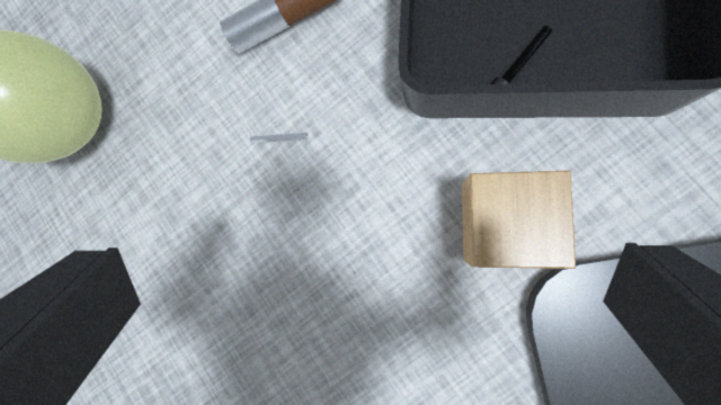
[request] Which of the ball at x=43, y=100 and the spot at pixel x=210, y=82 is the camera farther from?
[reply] the spot at pixel x=210, y=82
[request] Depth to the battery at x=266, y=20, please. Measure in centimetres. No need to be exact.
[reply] 19 centimetres
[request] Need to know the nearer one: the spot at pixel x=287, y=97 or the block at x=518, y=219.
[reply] the block at x=518, y=219
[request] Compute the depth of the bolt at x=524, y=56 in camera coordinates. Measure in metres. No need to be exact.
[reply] 0.17 metres
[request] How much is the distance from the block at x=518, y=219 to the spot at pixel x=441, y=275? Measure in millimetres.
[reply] 53 millimetres
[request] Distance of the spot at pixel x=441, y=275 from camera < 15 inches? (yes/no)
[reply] yes
